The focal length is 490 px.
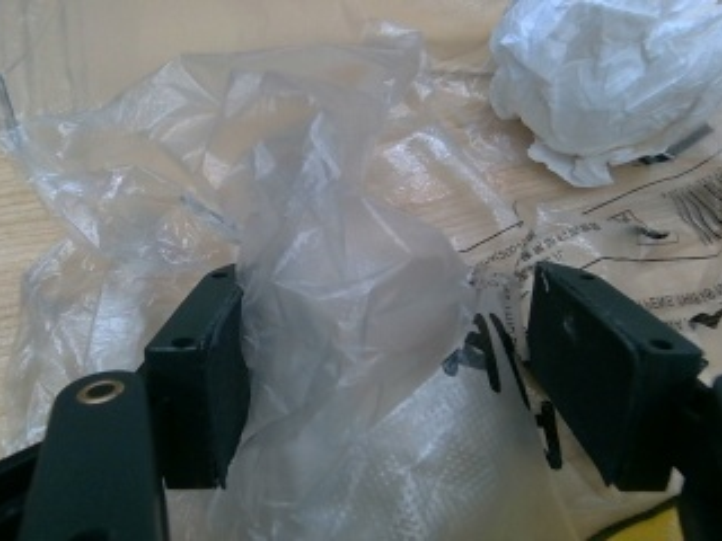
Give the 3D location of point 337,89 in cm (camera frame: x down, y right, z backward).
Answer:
(-5.3, -0.7, -14.2)

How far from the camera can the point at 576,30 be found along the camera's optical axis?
0.376 feet

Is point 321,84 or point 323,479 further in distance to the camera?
point 321,84

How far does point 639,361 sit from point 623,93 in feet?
0.250

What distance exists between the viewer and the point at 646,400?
6.7cm

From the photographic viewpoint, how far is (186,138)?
130mm

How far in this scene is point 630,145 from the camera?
11.2 centimetres

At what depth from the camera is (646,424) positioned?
6.8 centimetres

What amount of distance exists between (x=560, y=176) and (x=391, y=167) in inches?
1.64

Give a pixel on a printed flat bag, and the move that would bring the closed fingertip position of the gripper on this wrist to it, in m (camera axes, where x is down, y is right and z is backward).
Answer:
(680, 226), offset (-0.018, 0.066, 0.002)

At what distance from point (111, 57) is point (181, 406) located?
13.8cm

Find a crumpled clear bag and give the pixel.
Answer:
[341,280]

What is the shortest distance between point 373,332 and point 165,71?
0.362ft

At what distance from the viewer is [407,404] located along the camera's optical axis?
8.7 cm

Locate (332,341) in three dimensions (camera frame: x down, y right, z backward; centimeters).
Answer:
(1.4, -0.5, -9.4)

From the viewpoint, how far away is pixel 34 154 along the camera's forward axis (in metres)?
0.129

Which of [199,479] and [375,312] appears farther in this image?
[375,312]

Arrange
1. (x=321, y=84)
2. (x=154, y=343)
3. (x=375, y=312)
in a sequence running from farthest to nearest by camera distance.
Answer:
(x=321, y=84) > (x=375, y=312) > (x=154, y=343)

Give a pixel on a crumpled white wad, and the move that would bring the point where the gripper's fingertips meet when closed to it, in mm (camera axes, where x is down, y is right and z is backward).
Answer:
[621,77], offset (-52, 54, 0)

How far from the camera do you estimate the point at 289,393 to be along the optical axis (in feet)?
0.293
